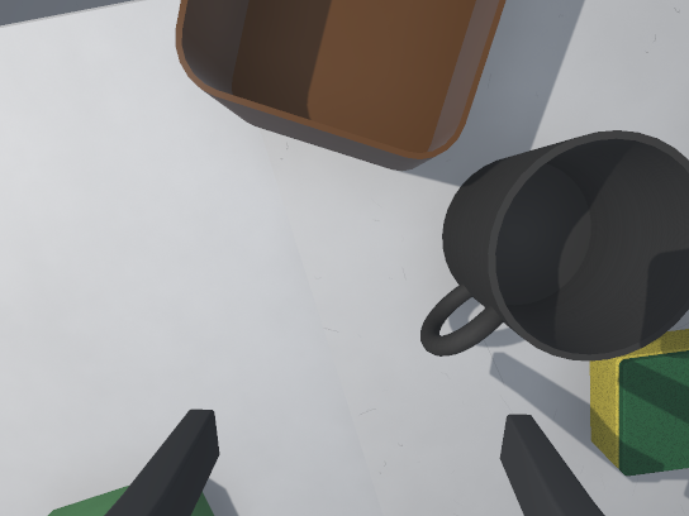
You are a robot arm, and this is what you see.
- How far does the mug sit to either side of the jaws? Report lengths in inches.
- right 5.0 in
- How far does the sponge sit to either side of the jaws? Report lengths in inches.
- right 7.3 in
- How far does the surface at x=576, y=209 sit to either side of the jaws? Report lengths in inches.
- right 4.9 in
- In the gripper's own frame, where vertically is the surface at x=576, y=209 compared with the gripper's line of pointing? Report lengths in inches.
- up 1.0 in
